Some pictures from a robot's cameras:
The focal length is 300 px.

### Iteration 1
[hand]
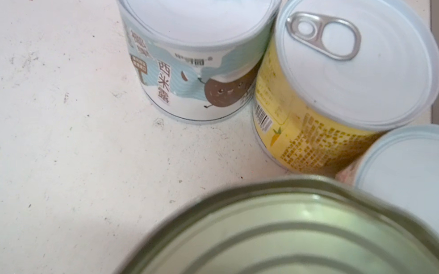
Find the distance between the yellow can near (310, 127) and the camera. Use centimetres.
13.1 centimeters
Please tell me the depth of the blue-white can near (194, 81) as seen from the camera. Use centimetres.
14.4 centimeters

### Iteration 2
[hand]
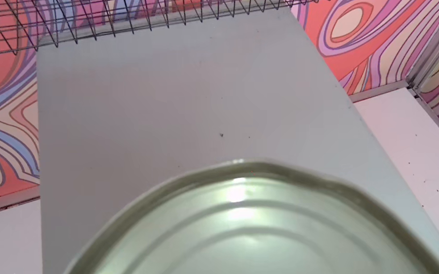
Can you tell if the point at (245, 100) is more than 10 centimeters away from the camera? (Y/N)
Y
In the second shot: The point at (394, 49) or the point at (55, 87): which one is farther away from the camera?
The point at (394, 49)
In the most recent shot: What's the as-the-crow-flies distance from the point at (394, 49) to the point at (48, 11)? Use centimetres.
64.9 centimeters
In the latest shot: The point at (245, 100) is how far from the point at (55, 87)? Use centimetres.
13.0 centimeters
